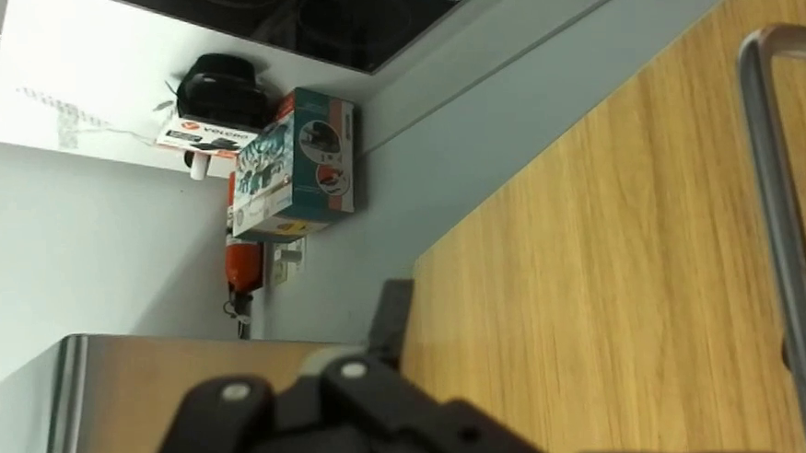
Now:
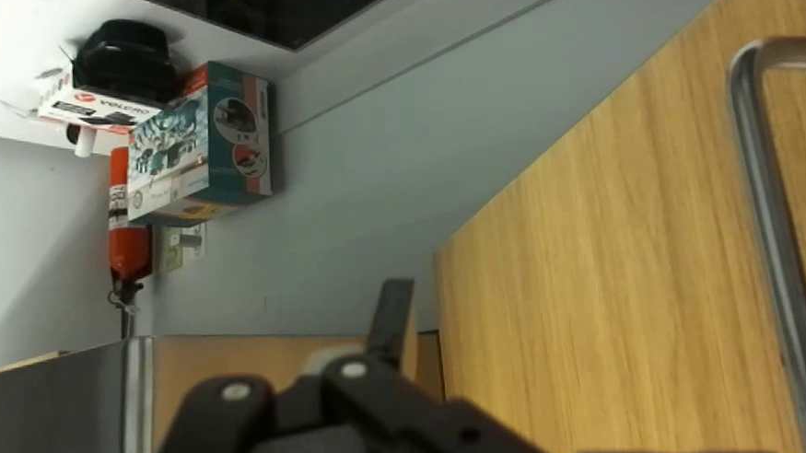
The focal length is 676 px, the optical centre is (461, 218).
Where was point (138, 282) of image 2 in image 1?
[249, 294]
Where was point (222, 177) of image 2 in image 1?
[305, 195]
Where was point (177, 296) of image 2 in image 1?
[282, 308]
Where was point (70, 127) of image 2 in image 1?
[187, 153]
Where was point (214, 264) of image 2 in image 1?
[311, 278]
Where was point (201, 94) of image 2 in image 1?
[289, 118]
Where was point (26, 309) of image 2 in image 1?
[155, 317]
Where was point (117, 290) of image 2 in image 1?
[231, 301]
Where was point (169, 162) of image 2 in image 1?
[264, 182]
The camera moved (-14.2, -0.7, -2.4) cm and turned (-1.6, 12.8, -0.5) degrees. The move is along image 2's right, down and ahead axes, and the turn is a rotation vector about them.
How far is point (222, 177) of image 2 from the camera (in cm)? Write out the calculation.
Same point in image 1: (305, 195)
Lens distortion: small
With the camera's turn undone = (305, 195) rotated by (1.6, -12.8, 0.5) degrees = (134, 171)
Parallax in x = 134 - 222 = -88 px
Pixels from centre = 134 - 461 = -327 px
Depth = (focal length × move right - pixels from centre × move ahead) / parallax = (676 × (-14.2) - (-327) × (-2.4)) / (-88) = (-9599.2 - 784.8) / (-88) = -10384 / (-88) = 118.0 cm
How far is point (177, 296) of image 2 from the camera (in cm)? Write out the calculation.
Same point in image 1: (282, 308)
Lens distortion: small
With the camera's turn undone = (282, 308) rotated by (1.6, -12.8, 0.5) degrees = (107, 294)
Parallax in x = 107 - 177 = -70 px
Pixels from centre = 107 - 461 = -354 px
Depth = (focal length × move right - pixels from centre × move ahead) / parallax = (676 × (-14.2) - (-354) × (-2.4)) / (-70) = (-9599.2 - 849.6) / (-70) = -10448.8 / (-70) = 149.3 cm
